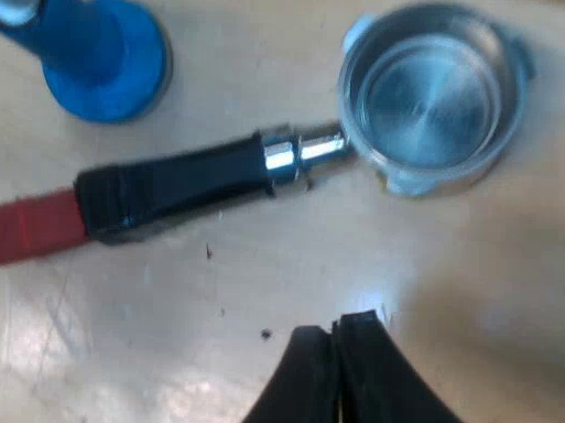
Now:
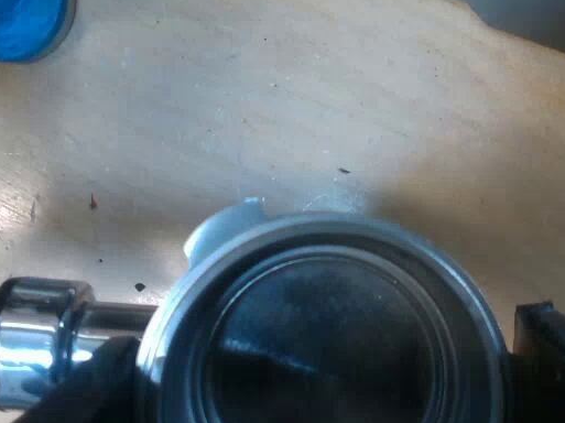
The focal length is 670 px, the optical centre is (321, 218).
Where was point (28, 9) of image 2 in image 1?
[131, 65]
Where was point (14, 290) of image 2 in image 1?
moved
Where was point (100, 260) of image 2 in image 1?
[223, 311]
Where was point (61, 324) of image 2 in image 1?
moved
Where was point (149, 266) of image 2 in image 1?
[275, 309]
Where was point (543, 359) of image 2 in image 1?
on the gripper
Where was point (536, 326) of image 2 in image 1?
on the gripper
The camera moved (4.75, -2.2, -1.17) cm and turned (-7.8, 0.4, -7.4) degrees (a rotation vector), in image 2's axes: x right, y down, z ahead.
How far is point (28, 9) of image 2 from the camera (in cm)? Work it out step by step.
In image 1: (131, 65)
Lens distortion: small
With the camera's turn undone = (131, 65) rotated by (7.8, -0.4, 7.4) degrees = (146, -60)
Shift in x = 146 - 28 = 118 px
Pixels from centre = 146 - 321 = -175 px
Depth = (focal length * move right - pixels from centre * move ahead) / shift = (670 * 4.75 - (-175) * (-1.17)) / 118 = (3182.5 - 204.75) / 118 = 2977.75 / 118 = 25.2 cm
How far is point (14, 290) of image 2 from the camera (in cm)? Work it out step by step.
In image 1: it moved, so can't triangulate
Depth by eye ~ 13.0 cm
